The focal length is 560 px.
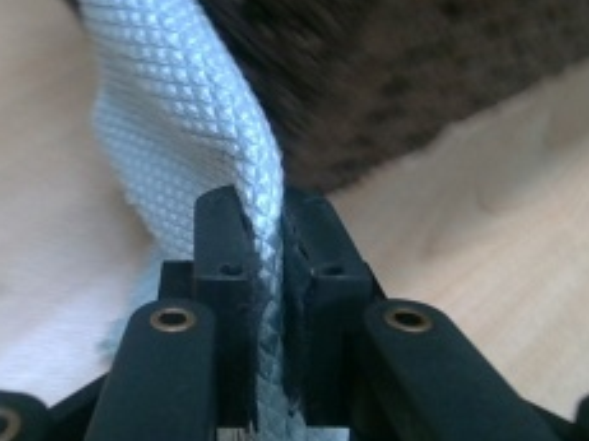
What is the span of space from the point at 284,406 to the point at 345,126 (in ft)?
0.255

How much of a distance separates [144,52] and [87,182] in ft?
0.256

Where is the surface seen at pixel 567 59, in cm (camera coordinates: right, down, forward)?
(9.9, -6.0, 22.1)

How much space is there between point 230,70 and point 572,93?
18.1cm

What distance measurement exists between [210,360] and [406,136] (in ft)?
0.442

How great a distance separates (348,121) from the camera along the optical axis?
143mm

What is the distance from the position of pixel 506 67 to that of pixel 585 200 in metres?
0.063

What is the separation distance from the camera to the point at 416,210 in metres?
0.194

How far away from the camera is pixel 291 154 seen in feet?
0.475

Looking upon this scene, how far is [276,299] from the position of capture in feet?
0.306

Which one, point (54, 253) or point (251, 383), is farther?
point (54, 253)

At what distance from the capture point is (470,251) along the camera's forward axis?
0.193 metres

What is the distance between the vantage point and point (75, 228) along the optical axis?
0.159 meters

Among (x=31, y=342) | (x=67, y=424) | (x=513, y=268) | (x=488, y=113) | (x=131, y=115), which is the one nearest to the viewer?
(x=67, y=424)

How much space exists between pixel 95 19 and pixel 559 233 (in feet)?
0.555

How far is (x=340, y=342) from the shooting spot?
0.266 ft

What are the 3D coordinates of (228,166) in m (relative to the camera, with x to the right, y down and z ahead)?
(-0.013, -0.010, 0.102)

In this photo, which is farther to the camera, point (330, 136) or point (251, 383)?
point (330, 136)

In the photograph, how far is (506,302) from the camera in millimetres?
189

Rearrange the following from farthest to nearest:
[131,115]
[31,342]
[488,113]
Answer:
[488,113]
[31,342]
[131,115]

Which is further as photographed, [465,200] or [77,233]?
[465,200]

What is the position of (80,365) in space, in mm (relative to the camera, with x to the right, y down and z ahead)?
(-58, 40, 144)

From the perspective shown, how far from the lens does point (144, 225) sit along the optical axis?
0.166m
